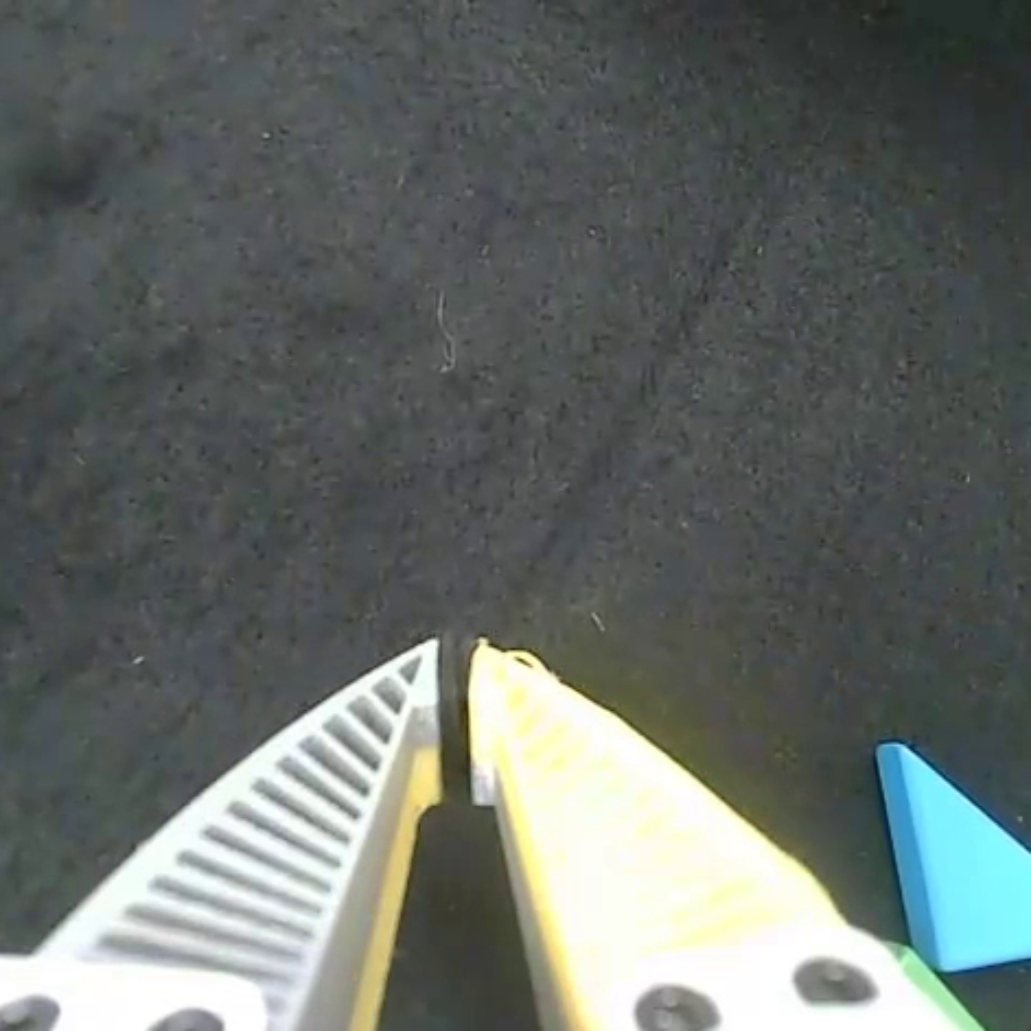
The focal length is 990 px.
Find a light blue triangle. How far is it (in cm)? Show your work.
Position in the image: (972, 878)
Endpoints: (913, 944), (1008, 833)
Apparent size = sqrt((1008 - 913)**2 + (944 - 833)**2) = 146 px
Physical size ~ 2.3 cm
Depth = focal length * physical size / apparent size = 990 * 2.3 / 146 = 15.6 cm
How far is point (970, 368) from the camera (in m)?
0.186
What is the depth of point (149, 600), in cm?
14.7
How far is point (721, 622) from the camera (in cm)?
16.3
